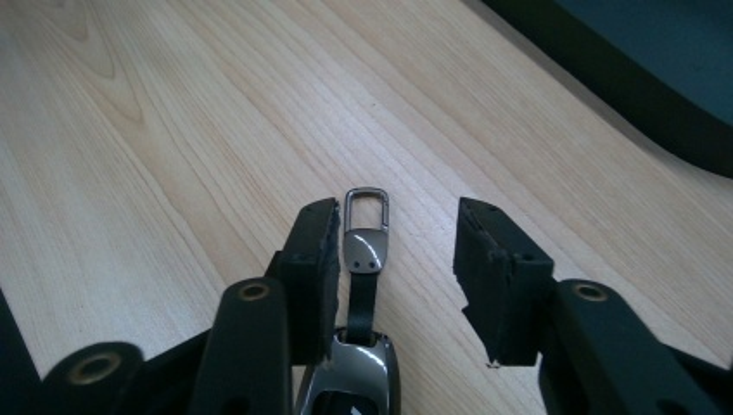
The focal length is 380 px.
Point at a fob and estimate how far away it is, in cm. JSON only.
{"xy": [350, 386], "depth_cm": 14.3}
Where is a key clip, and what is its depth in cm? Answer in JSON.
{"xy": [365, 239], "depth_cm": 17.1}
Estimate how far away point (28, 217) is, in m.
0.195
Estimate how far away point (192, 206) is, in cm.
19.1
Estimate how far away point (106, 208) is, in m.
0.194
